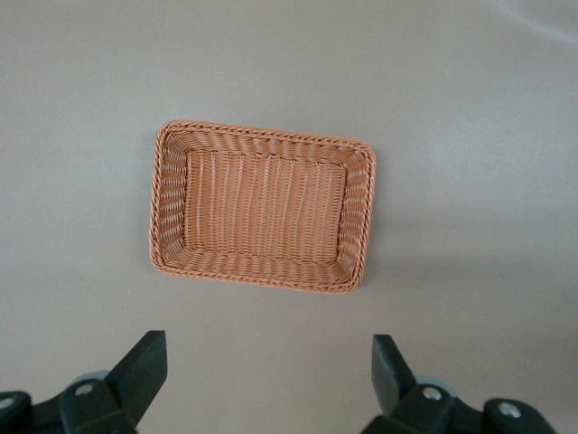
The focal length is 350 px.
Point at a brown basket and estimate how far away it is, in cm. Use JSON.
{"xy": [259, 207], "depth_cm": 60.8}
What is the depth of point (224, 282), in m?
0.622
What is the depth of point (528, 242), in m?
0.618
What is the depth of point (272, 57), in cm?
58.4
